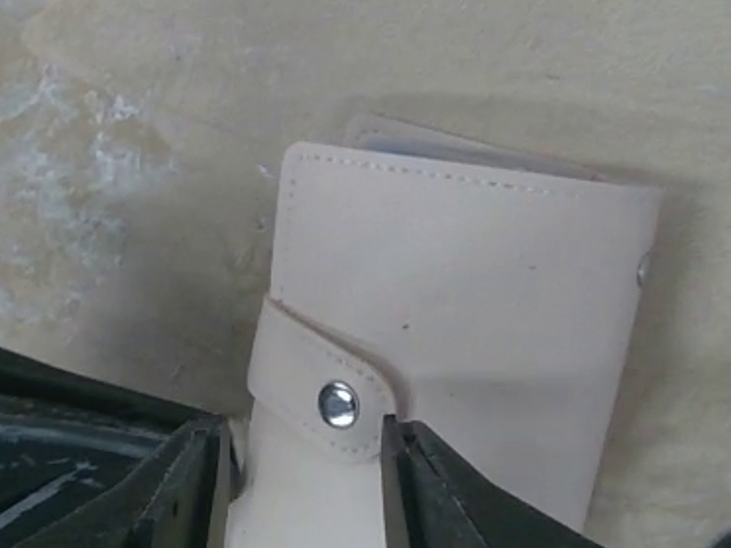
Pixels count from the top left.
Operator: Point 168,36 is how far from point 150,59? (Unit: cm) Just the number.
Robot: 0.9
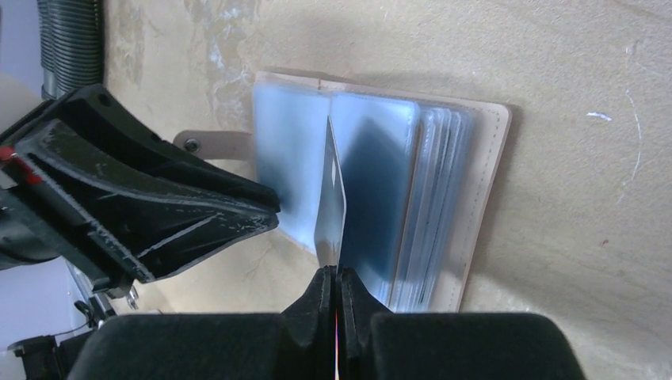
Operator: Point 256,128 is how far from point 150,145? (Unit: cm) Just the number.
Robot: 6.3
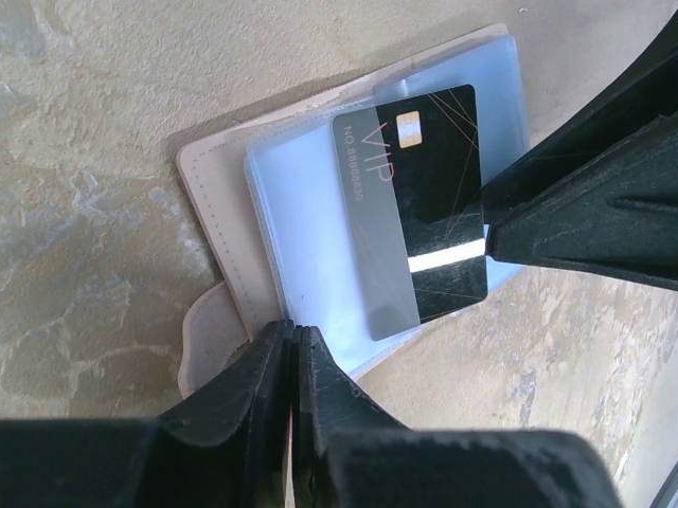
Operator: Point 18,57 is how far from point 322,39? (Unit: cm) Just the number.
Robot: 8.8
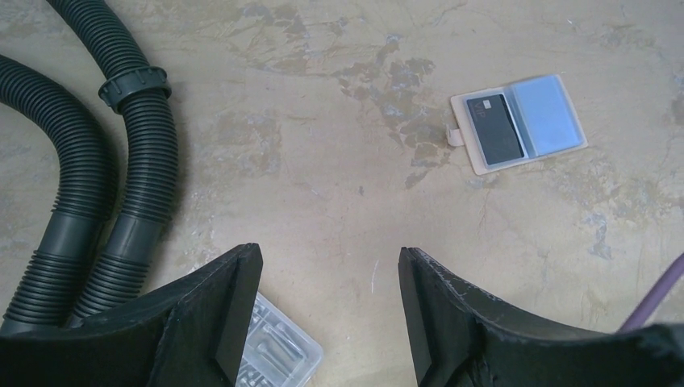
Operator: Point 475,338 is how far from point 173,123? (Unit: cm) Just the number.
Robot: 38.5
